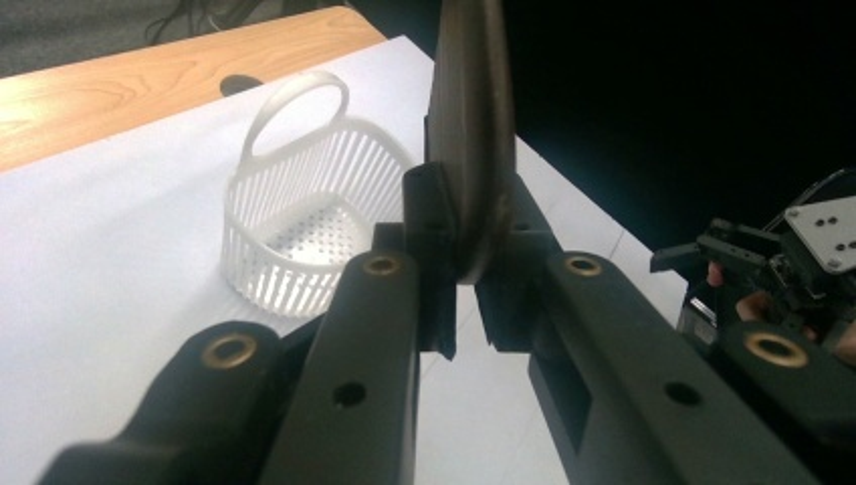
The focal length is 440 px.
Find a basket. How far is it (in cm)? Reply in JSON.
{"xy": [313, 190], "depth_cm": 36.8}
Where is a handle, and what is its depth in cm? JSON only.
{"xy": [307, 81], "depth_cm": 24.5}
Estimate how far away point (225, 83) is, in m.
0.429
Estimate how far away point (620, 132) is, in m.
0.973
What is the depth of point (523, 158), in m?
0.555
